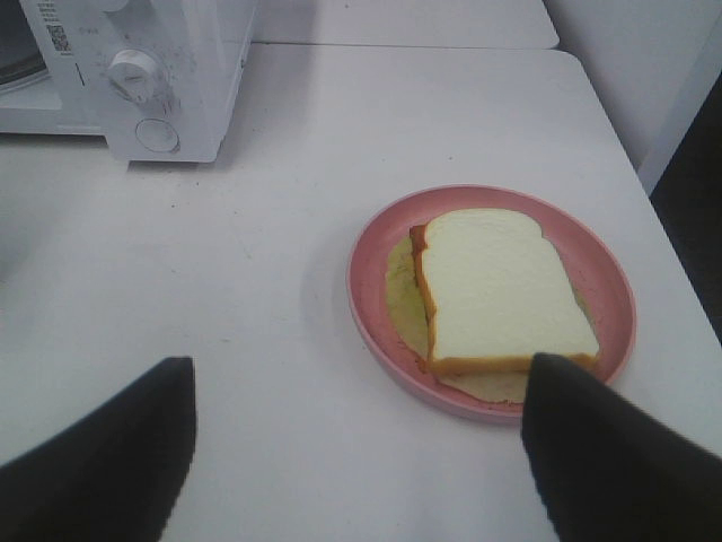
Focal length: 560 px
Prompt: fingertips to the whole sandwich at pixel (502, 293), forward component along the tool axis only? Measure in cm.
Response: approximately 24.8 centimetres

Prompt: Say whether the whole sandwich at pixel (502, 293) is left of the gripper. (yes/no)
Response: no

